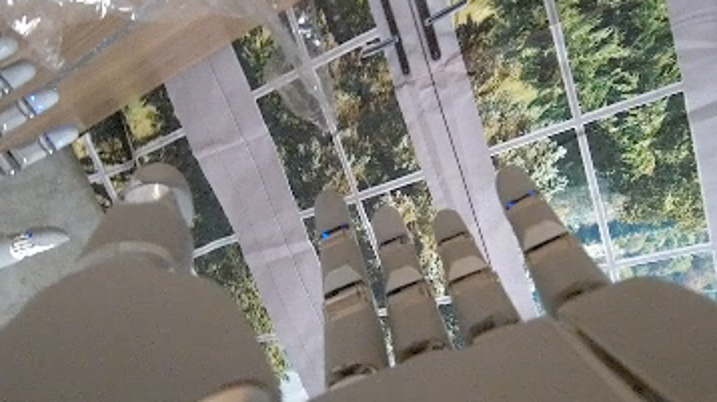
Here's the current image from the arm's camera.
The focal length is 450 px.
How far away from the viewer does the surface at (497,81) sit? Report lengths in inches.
23.9

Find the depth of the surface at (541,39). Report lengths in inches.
22.8

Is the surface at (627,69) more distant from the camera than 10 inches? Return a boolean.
True

